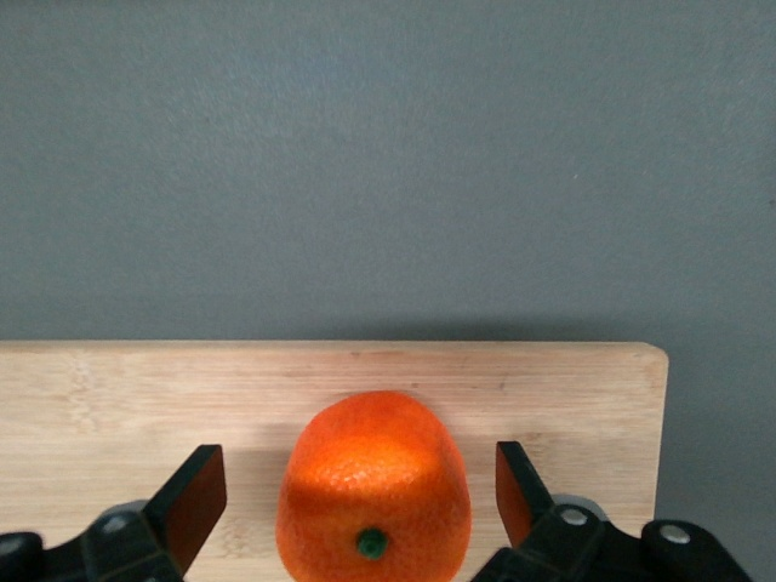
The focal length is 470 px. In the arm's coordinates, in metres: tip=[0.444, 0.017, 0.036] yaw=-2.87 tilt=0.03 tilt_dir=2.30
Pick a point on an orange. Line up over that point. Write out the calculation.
Orange: at (376, 506)
Where the gripper would land: (362, 473)
Offset right in the image ~ 0.006 m
Offset up in the image ~ 0.002 m
Image right, in the arm's axes = (cos(yaw), sin(yaw)) = (cos(-2.87), sin(-2.87)) = (-0.963, -0.268)
Image up, in the arm's axes = (-sin(yaw), cos(yaw)) = (0.268, -0.963)
Move = offset right * image right + offset up * image up = 0.006 * (-0.963, -0.268) + 0.002 * (0.268, -0.963) = (-0.005, -0.004) m
Target = tip + move = (0.444, 0.017) + (-0.005, -0.004) = (0.439, 0.013) m
Distance to move = sqrt((-0.005)**2 + (-0.004)**2) = 0.006 m
Lined up before moving (within 0.02 m)? 0.006 < 0.02, so yes
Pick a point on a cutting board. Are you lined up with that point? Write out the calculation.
Cutting board: at (103, 417)
Where the gripper would land: (362, 473)
Offset right in the image ~ -0.108 m
Offset up in the image ~ 0.011 m
Image right, in the arm's axes = (cos(yaw), sin(yaw)) = (cos(-2.87), sin(-2.87)) = (-0.963, -0.268)
Image up, in the arm's axes = (-sin(yaw), cos(yaw)) = (0.268, -0.963)
Move = offset right * image right + offset up * image up = -0.108 * (-0.963, -0.268) + 0.011 * (0.268, -0.963) = (0.107, 0.018) m
Target = tip + move = (0.444, 0.017) + (0.107, 0.018) = (0.551, 0.035) m
Distance to move = sqrt(0.107**2 + 0.018**2) = 0.109 m
Lined up (within 0.02 m)? 0.109 >= 0.02, so no
